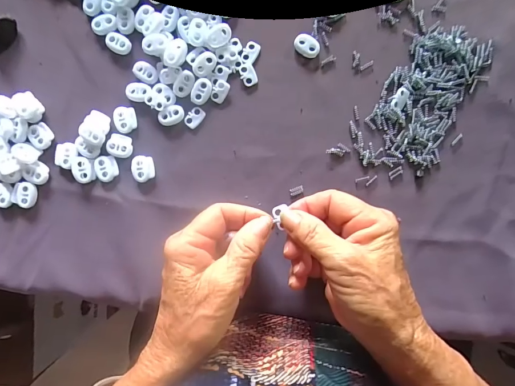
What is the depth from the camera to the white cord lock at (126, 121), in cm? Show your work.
Edge pixels: (124, 106), (124, 133)
Actual size across the view ≈ 2.3 cm
Size in the image = 133 − 106 = 27 px
Focal length ≈ 330 px
Depth = focal length × actual size / size in the image = 330 × 2.3 / 27 = 28.1 cm
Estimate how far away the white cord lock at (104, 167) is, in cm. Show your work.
Edge pixels: (106, 155), (106, 182)
Actual size across the view ≈ 2.3 cm
Size in the image = 182 − 155 = 27 px
Depth = focal length × actual size / size in the image = 330 × 2.3 / 27 = 28.1 cm
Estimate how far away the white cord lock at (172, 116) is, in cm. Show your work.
Edge pixels: (157, 115), (184, 115)
Actual size across the view ≈ 2.3 cm
Size in the image = 184 − 157 = 27 px
Depth = focal length × actual size / size in the image = 330 × 2.3 / 27 = 28.1 cm
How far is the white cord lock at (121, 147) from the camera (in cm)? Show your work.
Edge pixels: (105, 145), (132, 146)
Actual size across the view ≈ 2.4 cm
Size in the image = √((132 − 105)² + (146 − 145)²) = 27 px
Depth = focal length × actual size / size in the image = 330 × 2.4 / 27 = 29.3 cm
